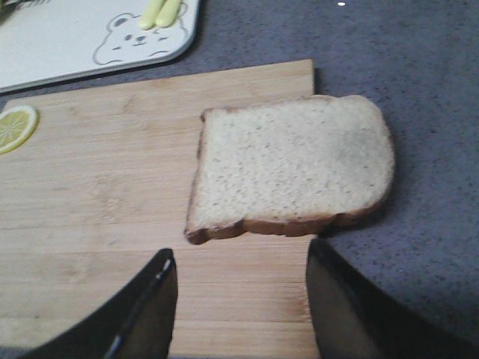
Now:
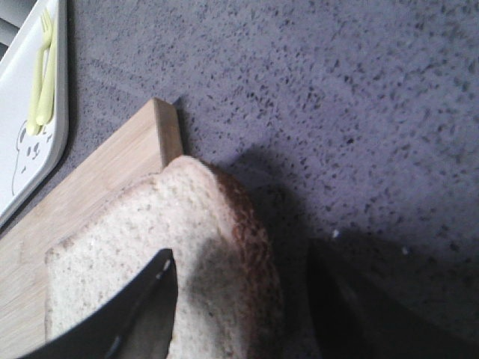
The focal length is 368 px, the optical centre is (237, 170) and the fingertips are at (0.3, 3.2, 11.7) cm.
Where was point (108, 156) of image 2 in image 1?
[257, 76]
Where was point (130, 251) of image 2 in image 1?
[302, 128]
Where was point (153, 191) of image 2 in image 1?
[328, 104]
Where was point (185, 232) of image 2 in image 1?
[351, 130]
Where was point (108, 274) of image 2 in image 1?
[278, 135]
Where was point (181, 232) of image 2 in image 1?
[348, 129]
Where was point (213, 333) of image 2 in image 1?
[364, 175]
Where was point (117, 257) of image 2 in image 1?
[288, 129]
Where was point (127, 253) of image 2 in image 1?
[299, 128]
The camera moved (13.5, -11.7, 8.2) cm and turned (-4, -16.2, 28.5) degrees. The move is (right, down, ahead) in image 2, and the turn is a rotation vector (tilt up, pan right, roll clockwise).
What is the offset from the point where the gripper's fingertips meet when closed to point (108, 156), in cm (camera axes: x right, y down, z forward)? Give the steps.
Match in image 1: (257, 76)
Lens distortion: small
With the camera's turn undone = (257, 76) rotated by (4, 16.2, -28.5) degrees = (305, 20)
Parallax in x = 305 - 108 = 197 px
Pixels from centre = 305 - 237 = 68 px
Depth = (focal length * move right - pixels from centre * move ahead) / parallax = (368 * 13.5 - 68 * 8.2) / 197 = (4968 - 557.6) / 197 = 4410.4 / 197 = 22.4 cm
Right of the camera = (x - centre x) * depth / focal length = (108 - 237) * 22.4 / 368 = -7.9 cm
Down from the camera = (y - centre y) * depth / focal length = (156 - 170) * 22.4 / 368 = -0.9 cm
From the fingertips = (right, down, depth) - fingertips = (-7.9, -0.9, 22.4) - (0.3, 3.2, 11.7) = (-8.2, -4.1, 10.7) cm
Is that point where the fingertips would close? no
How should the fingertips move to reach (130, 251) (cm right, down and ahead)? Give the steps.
Match in image 1: (302, 128)
Lens distortion: small
With the camera's turn undone = (302, 128) rotated by (4, 16.2, -28.5) degrees = (376, 42)
Parallax in x = 376 - 130 = 246 px
Pixels from centre = 376 - 237 = 139 px
Depth = (focal length * move right - pixels from centre * move ahead) / parallax = (368 * 13.5 - 139 * 8.2) / 246 = (4968 - 1139.8) / 246 = 3828.2 / 246 = 15.6 cm
Right of the camera = (x - centre x) * depth / focal length = (130 - 237) * 15.6 / 368 = -4.5 cm
Down from the camera = (y - centre y) * depth / focal length = (251 - 170) * 15.6 / 368 = 3.4 cm
From the fingertips = (right, down, depth) - fingertips = (-4.5, 3.4, 15.6) - (0.3, 3.2, 11.7) = (-4.8, 0.2, 3.9) cm
Is that point where the fingertips would close? no
